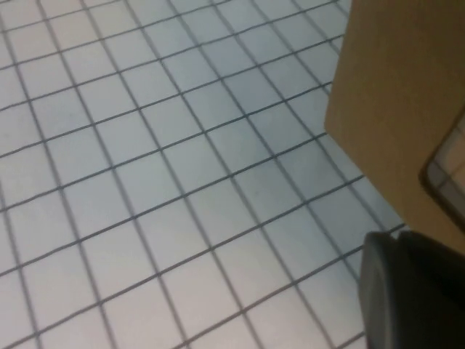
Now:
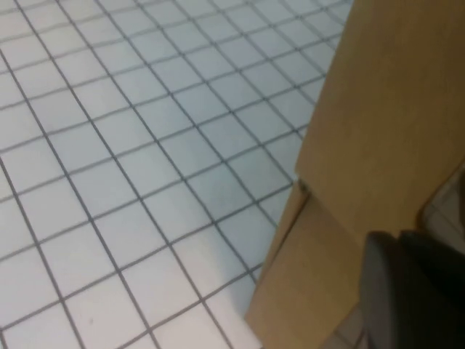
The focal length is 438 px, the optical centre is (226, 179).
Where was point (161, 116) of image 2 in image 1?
[285, 33]
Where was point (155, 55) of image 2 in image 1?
out of view
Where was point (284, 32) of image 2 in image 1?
out of view
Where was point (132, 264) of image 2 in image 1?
[276, 155]
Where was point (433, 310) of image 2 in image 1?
on the gripper
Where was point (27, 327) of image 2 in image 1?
[198, 198]
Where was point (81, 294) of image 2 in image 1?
[238, 176]
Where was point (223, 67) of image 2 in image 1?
out of view
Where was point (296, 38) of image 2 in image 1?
out of view
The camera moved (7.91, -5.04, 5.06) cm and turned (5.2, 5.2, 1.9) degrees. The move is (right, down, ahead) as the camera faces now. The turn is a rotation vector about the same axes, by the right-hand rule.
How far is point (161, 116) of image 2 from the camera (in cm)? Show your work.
In image 1: (285, 33)
Lens distortion: small
Corrected for the turn = (285, 33) rotated by (-5.2, -5.2, -1.9) degrees = (240, 76)
Disparity in x = 240 - 161 = 79 px
Pixels from centre = 240 - 226 = 14 px
Depth = (focal length * move right - pixels from centre * move ahead) / disparity = (438 * 7.91 - 14 * 5.06) / 79 = (3464.58 - 70.84) / 79 = 3393.74 / 79 = 43.0 cm
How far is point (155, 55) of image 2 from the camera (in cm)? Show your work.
In image 1: out of view, so can't triangulate
Estimated depth: about 49.5 cm
